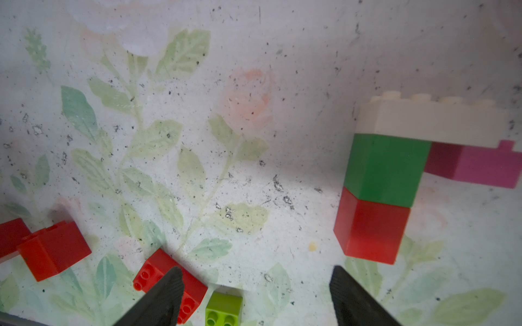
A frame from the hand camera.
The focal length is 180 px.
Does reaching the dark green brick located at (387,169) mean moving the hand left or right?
Right
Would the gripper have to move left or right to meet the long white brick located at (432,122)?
Right
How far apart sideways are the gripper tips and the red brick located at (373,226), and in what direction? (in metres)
Right: 0.075 metres
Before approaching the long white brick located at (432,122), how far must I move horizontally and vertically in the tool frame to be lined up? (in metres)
Right: 0.097 metres and up: 0.065 metres
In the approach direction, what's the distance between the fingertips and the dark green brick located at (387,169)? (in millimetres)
37 millimetres
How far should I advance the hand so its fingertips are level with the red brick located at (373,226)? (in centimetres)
2.9 centimetres
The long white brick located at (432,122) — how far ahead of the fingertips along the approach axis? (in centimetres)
4.0 centimetres
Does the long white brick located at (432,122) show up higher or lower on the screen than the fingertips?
Higher
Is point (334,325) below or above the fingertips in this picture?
Below
